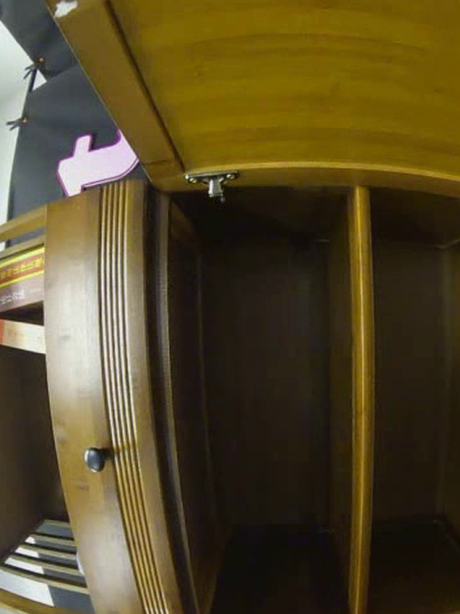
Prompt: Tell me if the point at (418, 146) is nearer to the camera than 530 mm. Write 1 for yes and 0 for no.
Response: 1

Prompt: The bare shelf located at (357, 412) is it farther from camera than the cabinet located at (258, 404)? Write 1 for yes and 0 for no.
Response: 0

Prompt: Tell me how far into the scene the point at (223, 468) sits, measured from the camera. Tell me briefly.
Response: Estimated at 760 mm.

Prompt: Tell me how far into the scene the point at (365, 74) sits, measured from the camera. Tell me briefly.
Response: 233 mm, roughly.

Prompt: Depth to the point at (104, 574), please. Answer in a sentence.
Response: It's roughly 416 mm from the lens.

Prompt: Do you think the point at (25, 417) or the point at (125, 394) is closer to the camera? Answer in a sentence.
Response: I'd say the point at (125, 394).

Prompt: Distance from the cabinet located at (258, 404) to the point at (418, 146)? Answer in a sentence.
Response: That's roughly 568 mm.

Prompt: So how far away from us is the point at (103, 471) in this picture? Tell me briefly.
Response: 421 mm.

